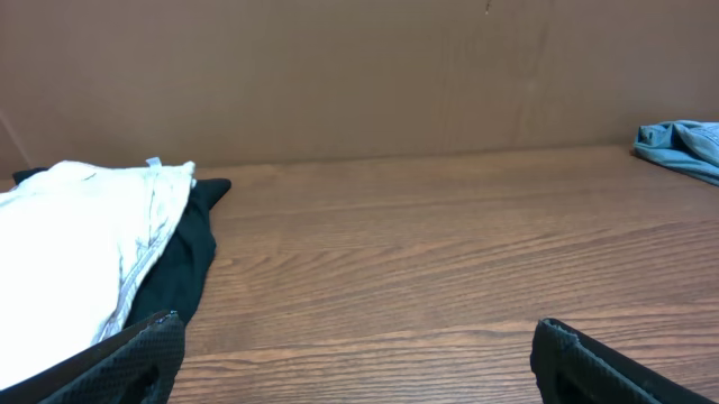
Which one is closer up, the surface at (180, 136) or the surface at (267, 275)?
The surface at (267, 275).
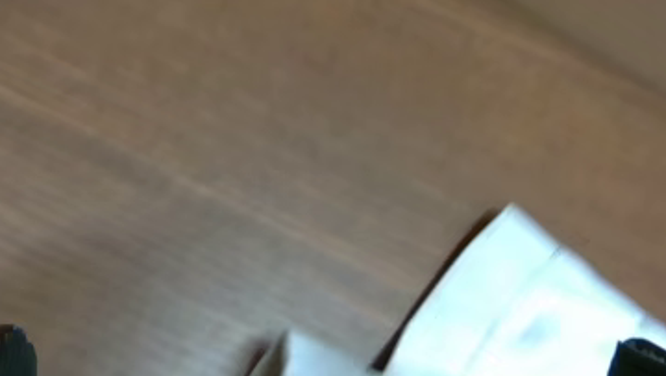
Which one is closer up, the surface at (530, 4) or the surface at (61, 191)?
The surface at (61, 191).
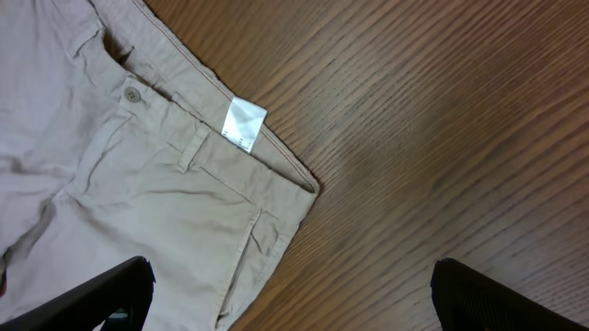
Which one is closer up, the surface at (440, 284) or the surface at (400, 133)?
The surface at (440, 284).
